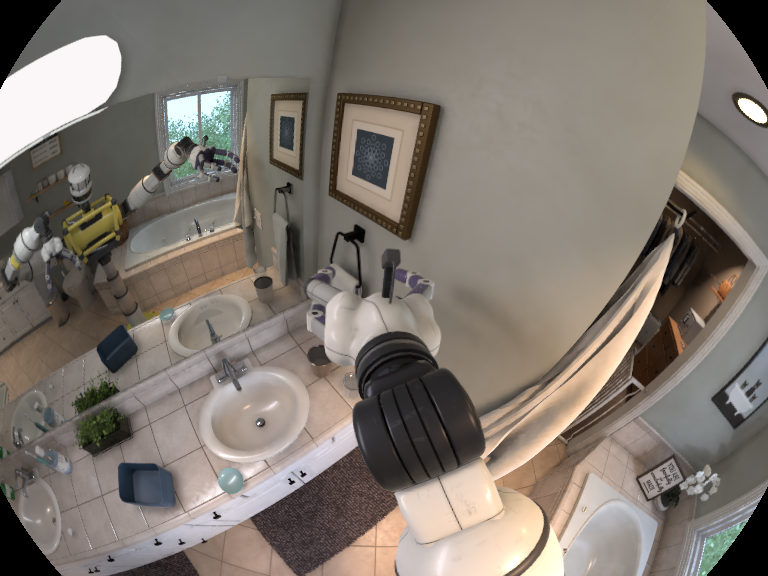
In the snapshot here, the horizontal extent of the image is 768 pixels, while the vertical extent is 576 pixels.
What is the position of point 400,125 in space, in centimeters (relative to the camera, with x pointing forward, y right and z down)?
(52.8, 3.9, -38.0)

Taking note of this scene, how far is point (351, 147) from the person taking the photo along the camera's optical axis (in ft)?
2.199

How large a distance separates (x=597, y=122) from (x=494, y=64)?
8.57 inches

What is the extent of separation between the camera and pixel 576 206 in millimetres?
352

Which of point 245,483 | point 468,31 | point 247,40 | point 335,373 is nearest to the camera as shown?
point 468,31

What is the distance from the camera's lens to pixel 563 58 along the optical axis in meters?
0.239

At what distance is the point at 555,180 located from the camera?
1.189 feet

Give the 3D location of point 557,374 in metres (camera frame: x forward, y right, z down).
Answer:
(0.478, 0.394, 0.196)

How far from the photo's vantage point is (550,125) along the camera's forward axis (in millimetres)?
323

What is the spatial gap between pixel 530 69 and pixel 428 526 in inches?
24.50

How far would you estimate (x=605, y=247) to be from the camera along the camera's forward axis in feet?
1.100

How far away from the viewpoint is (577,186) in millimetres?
336

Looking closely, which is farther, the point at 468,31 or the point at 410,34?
the point at 410,34

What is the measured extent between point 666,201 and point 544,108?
262 millimetres

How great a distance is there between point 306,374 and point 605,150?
120.4 centimetres

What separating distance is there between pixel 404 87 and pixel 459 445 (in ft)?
2.203

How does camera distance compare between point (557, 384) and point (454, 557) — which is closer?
point (454, 557)

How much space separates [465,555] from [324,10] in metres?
1.093

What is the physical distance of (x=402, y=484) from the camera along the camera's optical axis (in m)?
0.149

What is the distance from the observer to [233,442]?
0.818m

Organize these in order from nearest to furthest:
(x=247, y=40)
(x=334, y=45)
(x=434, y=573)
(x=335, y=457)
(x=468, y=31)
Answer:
(x=434, y=573)
(x=468, y=31)
(x=247, y=40)
(x=334, y=45)
(x=335, y=457)

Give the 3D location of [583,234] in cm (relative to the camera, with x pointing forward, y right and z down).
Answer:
(36.0, 35.3, -9.5)

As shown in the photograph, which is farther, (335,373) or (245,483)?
(335,373)
